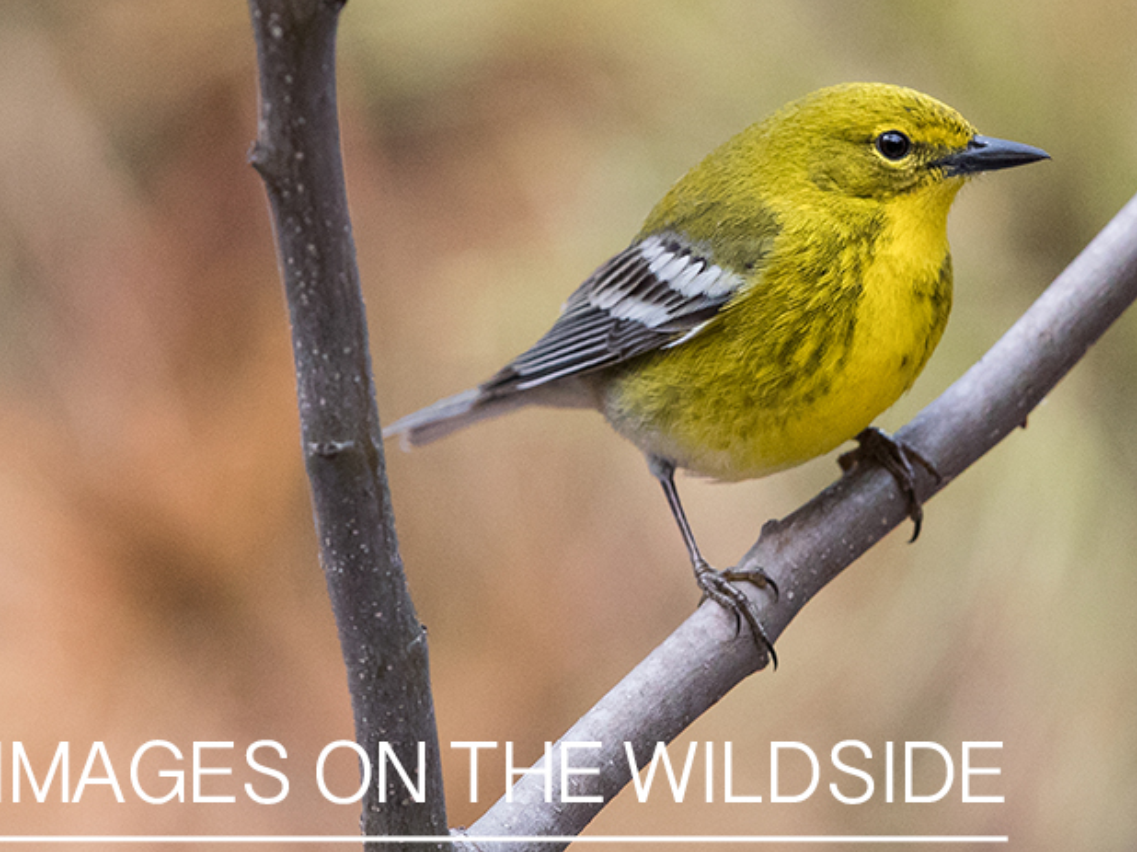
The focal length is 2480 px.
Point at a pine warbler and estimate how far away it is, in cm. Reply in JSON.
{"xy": [766, 302], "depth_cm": 47.3}
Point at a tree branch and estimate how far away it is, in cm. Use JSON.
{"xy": [872, 488], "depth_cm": 42.7}
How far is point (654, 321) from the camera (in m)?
0.485
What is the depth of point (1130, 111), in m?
0.652
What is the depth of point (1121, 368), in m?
0.666
